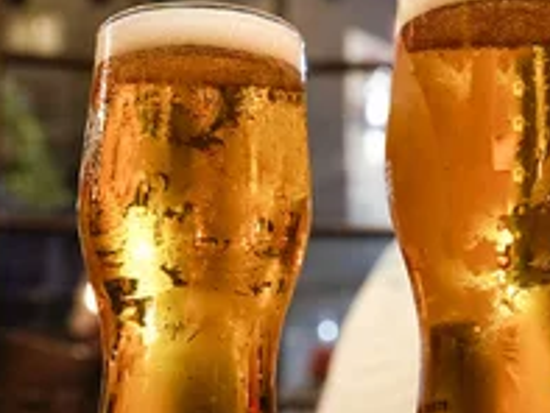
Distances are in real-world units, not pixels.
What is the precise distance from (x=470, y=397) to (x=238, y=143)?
149 mm

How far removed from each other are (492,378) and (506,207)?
68 mm

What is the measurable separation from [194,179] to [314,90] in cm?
380

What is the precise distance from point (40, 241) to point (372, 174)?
1020 mm

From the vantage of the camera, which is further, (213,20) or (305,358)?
(305,358)

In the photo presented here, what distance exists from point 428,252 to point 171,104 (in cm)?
13

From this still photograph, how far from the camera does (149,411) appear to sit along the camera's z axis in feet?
1.95

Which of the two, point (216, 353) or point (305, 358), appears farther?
point (305, 358)

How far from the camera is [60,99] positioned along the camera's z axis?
4.29 metres

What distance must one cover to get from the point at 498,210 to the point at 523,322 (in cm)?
5

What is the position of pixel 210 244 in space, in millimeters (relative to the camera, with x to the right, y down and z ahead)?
(-27, 16, 600)

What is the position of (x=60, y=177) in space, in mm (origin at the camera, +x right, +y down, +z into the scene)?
(-641, -87, 4218)

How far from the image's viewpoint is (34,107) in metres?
4.26

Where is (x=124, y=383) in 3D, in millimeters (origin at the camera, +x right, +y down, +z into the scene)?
(-65, 77, 610)

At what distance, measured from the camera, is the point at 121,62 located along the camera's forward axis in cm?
63

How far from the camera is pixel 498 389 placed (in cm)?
54

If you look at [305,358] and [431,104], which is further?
[305,358]

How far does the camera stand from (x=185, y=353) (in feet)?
1.97

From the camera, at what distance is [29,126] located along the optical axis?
424 centimetres

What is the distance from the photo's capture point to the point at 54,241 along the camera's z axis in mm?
4184

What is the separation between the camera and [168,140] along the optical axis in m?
0.60
